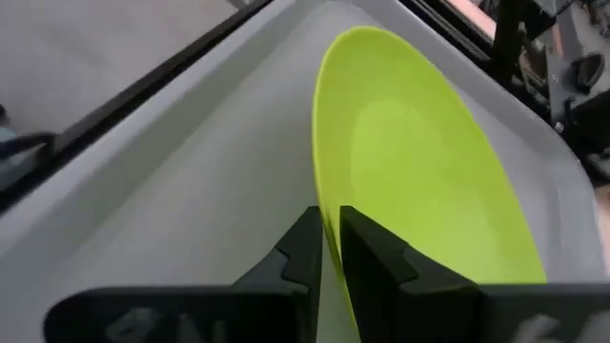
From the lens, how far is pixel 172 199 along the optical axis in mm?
152

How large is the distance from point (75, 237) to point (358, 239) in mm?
118

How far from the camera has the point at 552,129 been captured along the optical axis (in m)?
0.323

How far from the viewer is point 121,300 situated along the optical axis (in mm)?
34

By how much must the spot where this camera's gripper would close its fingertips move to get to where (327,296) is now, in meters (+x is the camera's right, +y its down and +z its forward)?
(0.001, 0.046, 0.051)

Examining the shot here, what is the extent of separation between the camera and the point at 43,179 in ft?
0.395

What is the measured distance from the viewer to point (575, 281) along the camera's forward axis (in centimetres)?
25.4

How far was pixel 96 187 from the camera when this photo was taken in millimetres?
130

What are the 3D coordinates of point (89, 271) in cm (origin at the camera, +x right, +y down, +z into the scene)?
(-8.8, 4.0, 12.6)

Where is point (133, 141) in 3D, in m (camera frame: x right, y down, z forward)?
(-0.077, -0.014, 0.140)

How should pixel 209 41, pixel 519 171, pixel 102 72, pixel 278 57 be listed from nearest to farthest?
pixel 102 72 → pixel 209 41 → pixel 278 57 → pixel 519 171

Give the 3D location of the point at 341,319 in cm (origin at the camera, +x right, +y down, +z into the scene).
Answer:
(1.9, 7.6, 15.9)

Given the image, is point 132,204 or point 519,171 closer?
point 132,204

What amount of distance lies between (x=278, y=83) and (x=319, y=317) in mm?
150

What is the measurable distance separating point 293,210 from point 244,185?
31 mm

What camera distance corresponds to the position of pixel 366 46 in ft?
0.582

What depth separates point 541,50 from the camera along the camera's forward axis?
15.98 inches

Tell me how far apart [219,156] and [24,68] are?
99 millimetres

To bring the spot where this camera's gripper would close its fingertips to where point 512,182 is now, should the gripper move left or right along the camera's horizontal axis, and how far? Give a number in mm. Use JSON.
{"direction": "right", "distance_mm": 180}

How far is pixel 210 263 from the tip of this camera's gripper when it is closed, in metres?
0.071

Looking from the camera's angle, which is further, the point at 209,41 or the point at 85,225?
the point at 209,41

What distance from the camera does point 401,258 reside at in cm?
6.9

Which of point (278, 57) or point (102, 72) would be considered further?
point (278, 57)

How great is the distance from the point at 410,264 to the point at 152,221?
0.399ft

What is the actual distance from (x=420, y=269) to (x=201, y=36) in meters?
0.183

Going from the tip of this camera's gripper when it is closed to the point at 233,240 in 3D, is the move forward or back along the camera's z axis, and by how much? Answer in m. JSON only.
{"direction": "forward", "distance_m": 0.046}

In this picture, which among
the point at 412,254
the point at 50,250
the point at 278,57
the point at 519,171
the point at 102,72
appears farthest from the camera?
the point at 519,171
